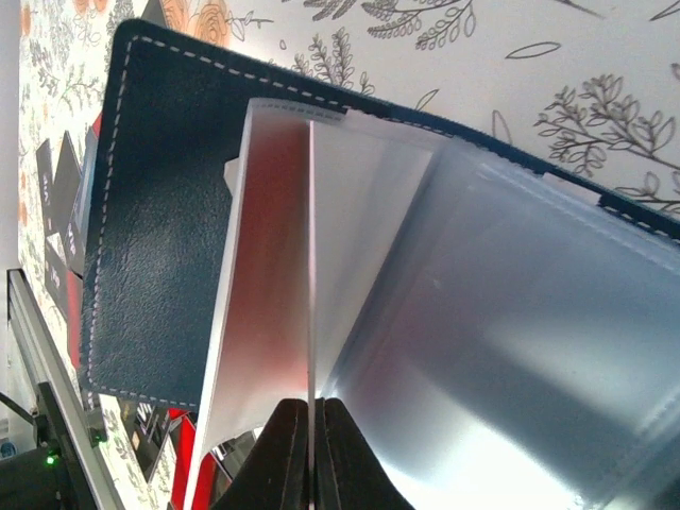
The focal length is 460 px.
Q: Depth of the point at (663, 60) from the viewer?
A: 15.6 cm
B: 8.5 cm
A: B
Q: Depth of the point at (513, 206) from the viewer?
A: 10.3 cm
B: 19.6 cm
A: A
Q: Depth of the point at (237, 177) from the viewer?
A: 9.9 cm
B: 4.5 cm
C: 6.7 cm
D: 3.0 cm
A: A
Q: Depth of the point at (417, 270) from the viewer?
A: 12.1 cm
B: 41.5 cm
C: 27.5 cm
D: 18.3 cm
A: A
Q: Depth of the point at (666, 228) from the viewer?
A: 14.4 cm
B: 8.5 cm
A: B
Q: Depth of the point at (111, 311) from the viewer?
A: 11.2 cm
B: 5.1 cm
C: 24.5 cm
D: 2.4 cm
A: A
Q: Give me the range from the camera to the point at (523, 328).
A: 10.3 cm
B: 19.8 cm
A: A
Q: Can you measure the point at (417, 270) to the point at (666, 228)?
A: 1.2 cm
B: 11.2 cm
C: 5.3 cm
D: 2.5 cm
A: C
